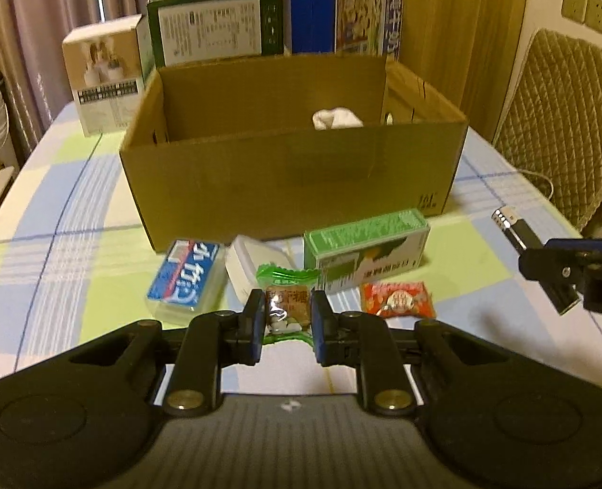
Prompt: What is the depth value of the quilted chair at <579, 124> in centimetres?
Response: Somewhere near 64.8cm.

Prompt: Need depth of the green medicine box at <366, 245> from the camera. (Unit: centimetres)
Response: About 30.2cm.

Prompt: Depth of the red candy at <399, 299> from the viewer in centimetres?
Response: It's about 30.7cm away.

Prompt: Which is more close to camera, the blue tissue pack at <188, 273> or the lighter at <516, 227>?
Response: Closer: the lighter

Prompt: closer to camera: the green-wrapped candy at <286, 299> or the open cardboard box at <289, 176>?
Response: The green-wrapped candy is closest.

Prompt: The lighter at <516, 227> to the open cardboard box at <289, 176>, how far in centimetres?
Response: Approximately 20.0cm.

